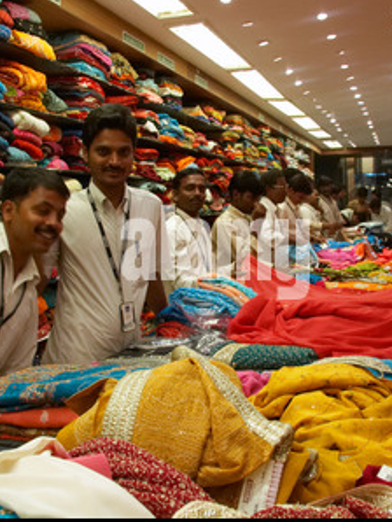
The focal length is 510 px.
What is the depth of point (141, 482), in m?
0.941
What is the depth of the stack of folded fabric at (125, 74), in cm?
469.5
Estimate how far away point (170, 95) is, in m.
5.605
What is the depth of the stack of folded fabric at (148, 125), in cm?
507.8
